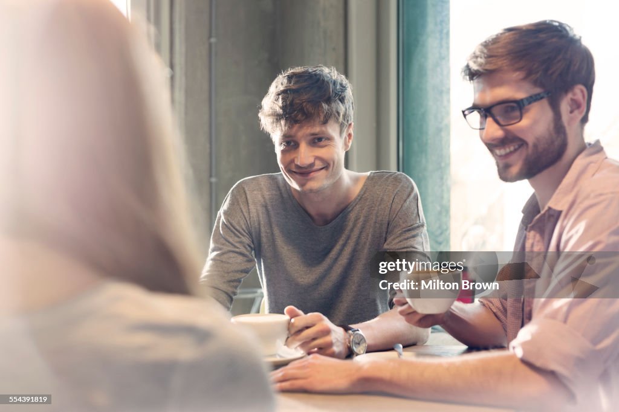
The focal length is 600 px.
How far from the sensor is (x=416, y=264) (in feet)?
3.58

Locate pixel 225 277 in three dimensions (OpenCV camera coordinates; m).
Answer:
(-0.16, 0.13, 1.13)

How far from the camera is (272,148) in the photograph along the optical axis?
2.02 metres

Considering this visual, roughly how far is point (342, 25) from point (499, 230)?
83 cm

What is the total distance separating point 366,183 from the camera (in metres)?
1.30

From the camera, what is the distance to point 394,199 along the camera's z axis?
1.24 meters

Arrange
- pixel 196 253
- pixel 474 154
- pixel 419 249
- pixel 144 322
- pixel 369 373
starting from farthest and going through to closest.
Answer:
pixel 474 154, pixel 419 249, pixel 369 373, pixel 196 253, pixel 144 322

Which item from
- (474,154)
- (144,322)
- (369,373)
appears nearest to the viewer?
(144,322)

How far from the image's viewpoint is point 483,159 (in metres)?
1.69

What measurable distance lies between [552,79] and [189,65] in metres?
1.32

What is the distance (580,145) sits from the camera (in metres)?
0.80

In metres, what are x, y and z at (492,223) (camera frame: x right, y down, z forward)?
(0.49, 0.05, 1.61)

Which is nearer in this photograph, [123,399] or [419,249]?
[123,399]

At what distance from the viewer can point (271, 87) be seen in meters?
1.26

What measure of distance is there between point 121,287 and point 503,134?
67 centimetres

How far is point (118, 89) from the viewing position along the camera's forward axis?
1.03ft

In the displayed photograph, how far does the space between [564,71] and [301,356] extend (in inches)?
20.6

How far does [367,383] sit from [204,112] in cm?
143

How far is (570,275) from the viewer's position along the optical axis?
0.67 meters

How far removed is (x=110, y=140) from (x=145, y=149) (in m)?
0.02

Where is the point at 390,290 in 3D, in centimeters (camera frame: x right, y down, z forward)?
(16, 16, 117)

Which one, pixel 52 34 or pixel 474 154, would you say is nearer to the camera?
pixel 52 34

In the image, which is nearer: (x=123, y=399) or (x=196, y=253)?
(x=123, y=399)
